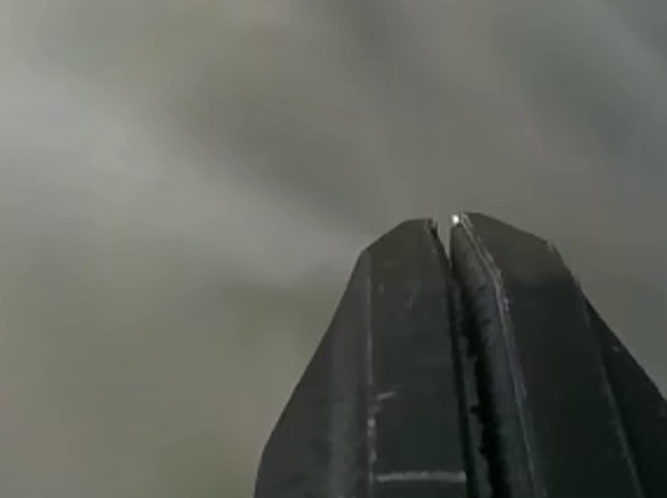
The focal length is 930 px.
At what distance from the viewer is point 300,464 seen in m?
0.067

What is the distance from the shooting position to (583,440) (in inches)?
2.53

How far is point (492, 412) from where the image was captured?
0.068 m

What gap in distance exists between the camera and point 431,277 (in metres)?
0.079

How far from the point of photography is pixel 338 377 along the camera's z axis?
0.072 m

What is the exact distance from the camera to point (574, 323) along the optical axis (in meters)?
0.073

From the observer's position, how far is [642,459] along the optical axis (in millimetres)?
64
